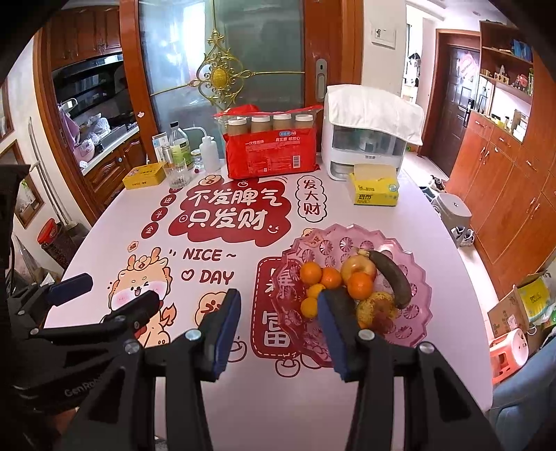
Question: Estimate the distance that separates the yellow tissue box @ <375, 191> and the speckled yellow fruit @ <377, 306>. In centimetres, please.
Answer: 33.8 cm

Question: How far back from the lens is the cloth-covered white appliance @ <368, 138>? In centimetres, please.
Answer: 51.6 cm

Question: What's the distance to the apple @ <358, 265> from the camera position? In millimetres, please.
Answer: 339 mm

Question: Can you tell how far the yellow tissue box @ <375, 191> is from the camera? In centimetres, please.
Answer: 51.1 cm

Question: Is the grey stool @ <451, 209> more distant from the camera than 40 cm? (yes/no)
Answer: yes

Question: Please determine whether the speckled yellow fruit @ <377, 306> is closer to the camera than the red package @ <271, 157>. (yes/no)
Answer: yes

